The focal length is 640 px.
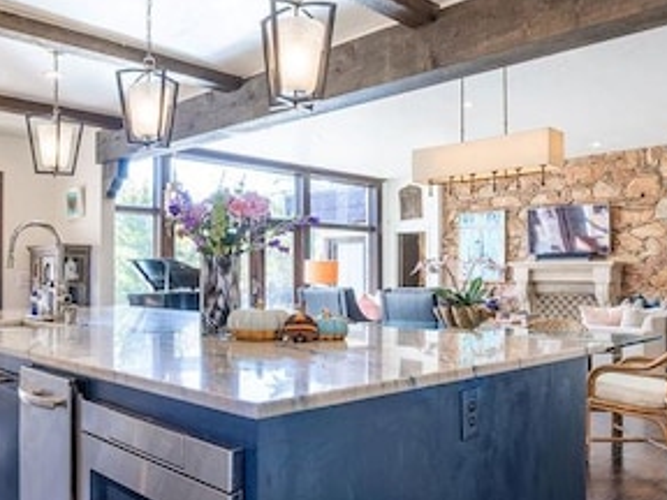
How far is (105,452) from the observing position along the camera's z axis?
1541 millimetres

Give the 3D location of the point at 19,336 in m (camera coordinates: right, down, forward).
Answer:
(-1.20, 0.33, 2.34)

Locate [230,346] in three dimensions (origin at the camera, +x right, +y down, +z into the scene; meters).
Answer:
(-0.35, 0.32, 2.10)

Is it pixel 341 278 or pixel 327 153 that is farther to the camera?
pixel 341 278

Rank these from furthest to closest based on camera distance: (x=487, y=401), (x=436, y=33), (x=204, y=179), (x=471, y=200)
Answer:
1. (x=471, y=200)
2. (x=204, y=179)
3. (x=436, y=33)
4. (x=487, y=401)

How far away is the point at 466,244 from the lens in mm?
10434

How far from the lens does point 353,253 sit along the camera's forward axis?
442 inches

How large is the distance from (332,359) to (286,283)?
822 cm

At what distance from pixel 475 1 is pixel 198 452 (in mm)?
2812

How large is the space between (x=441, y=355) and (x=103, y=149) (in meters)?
4.76

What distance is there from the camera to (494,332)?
8.74 feet

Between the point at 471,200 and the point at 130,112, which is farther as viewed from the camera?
the point at 471,200

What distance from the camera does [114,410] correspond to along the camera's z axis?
1530 mm

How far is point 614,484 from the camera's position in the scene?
3.56 meters

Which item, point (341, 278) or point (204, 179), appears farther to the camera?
point (341, 278)

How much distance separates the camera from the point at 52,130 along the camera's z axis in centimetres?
360

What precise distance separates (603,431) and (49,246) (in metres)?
5.00

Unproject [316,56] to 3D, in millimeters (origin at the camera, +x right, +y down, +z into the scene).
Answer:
(-72, -687, 2307)

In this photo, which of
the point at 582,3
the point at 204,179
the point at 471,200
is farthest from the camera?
the point at 471,200

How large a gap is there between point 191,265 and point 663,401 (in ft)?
14.3

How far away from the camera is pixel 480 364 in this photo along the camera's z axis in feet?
5.53

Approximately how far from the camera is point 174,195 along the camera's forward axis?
2337 mm

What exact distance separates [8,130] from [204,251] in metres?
4.37
